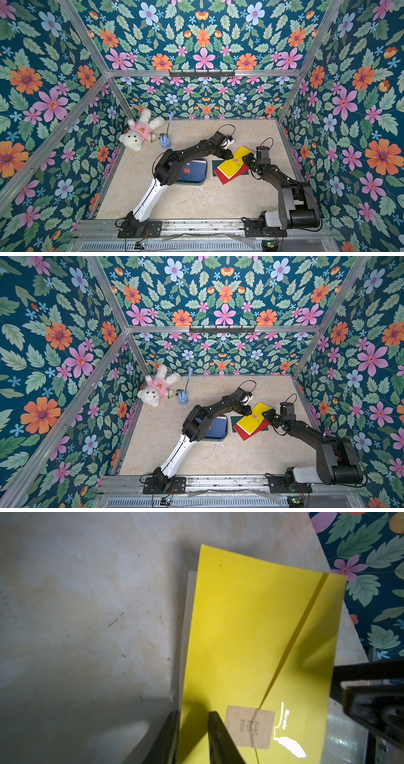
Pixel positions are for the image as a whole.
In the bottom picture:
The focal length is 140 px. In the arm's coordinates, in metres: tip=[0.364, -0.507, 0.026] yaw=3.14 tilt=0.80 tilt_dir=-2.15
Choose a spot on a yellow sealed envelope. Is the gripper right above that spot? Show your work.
Yellow sealed envelope: at (251, 631)
Where the gripper would land: (190, 714)
Error right in the picture ≈ 0.029 m
Error up in the picture ≈ 0.054 m
Picture right, in the arm's axes = (cos(yaw), sin(yaw)) = (cos(3.14), sin(3.14)) = (-1.000, 0.002)
Picture up, in the arm's axes = (-sin(yaw), cos(yaw)) = (-0.002, -1.000)
Move = error right × picture right + error up × picture up = 0.029 × (-1.000, 0.002) + 0.054 × (-0.002, -1.000) = (-0.029, -0.054) m
Goal = tip + move = (0.364, -0.507) + (-0.029, -0.054) = (0.335, -0.561) m
Distance to move = √((-0.029)² + (-0.054)²) = 0.061 m
Lined up (within 0.02 m)? 0.061 ≥ 0.02, so no
